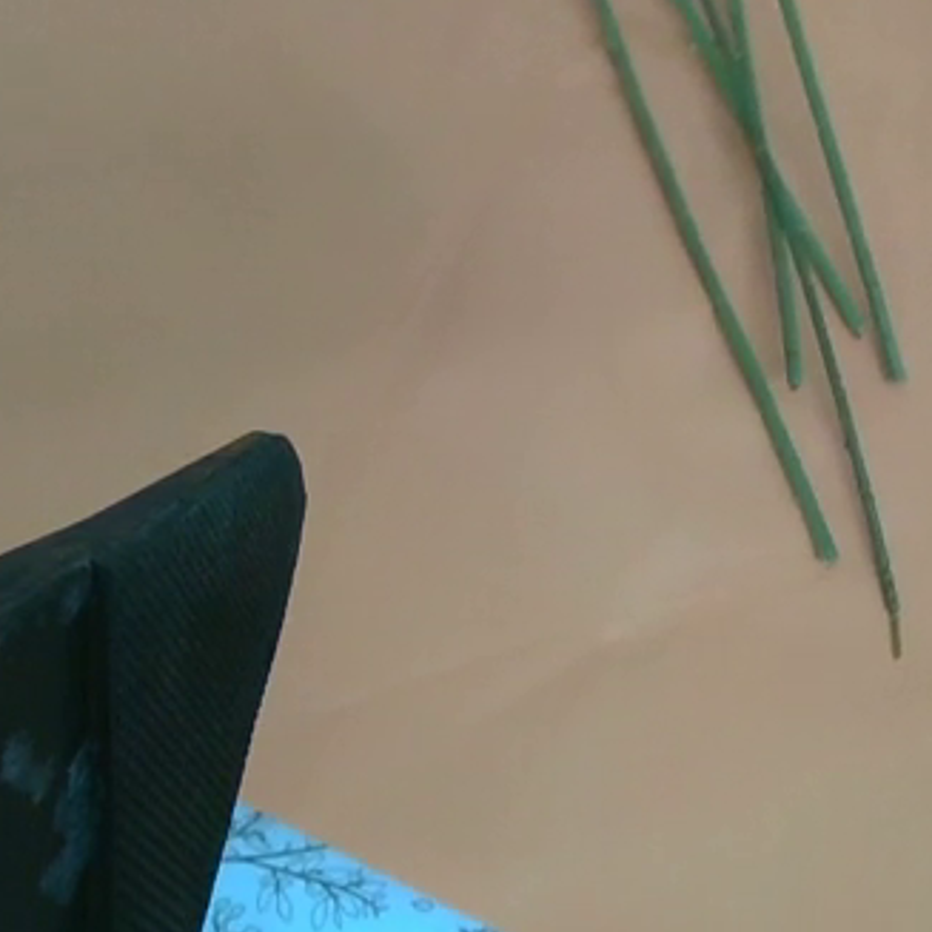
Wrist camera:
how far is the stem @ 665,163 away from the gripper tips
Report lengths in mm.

231 millimetres

